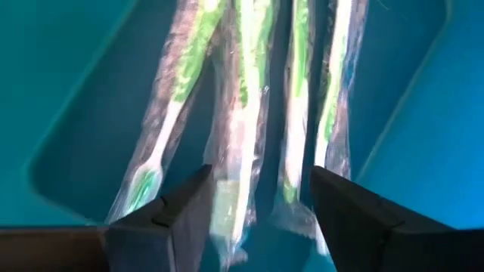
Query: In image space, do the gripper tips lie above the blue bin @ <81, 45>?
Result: no
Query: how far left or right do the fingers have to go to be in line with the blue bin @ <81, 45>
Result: left 9.2 centimetres
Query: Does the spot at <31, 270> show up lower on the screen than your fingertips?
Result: yes
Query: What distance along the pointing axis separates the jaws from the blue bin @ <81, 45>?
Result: 3.7 centimetres
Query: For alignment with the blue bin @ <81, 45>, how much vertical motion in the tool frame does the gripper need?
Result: up 5.5 centimetres
